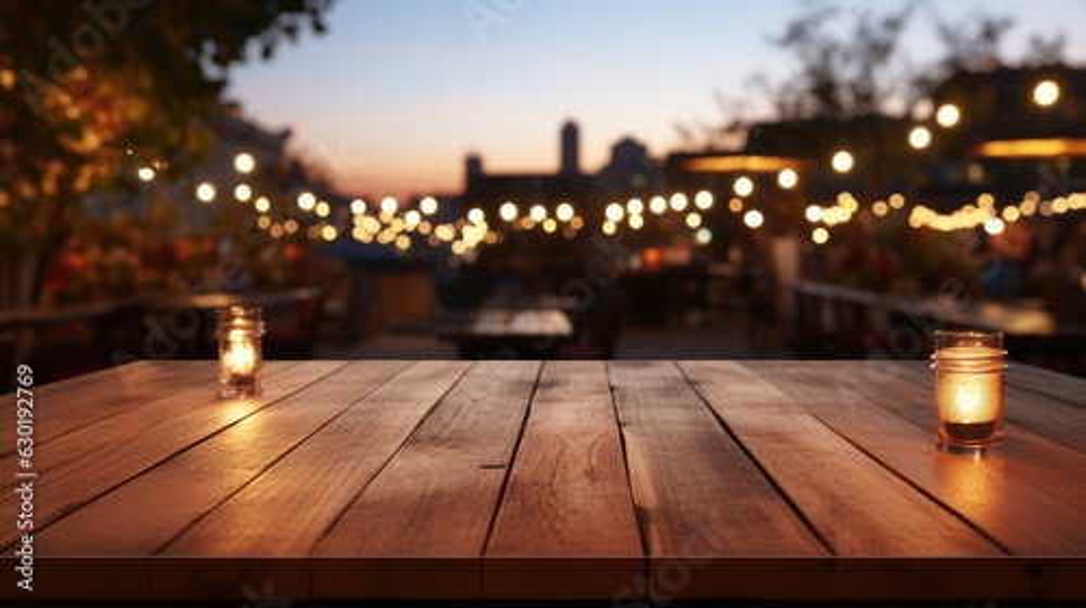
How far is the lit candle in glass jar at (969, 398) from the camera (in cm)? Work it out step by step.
Endpoints: (969, 331), (966, 452)
Actual span ≈ 20.1 cm
Span in pixels = √((969 - 966)² + (452 - 331)²) = 121 px
Focal length ≈ 1220 px
Distance from the camera = focal length · actual span / span in pixels = 1220 · 20.1 / 121 = 202.7 cm
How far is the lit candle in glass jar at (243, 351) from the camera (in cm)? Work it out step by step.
Endpoints: (240, 305), (240, 396)
Actual span ≈ 20.7 cm
Span in pixels = 396 - 305 = 91 px
Distance from the camera = focal length · actual span / span in pixels = 1220 · 20.7 / 91 = 277.5 cm
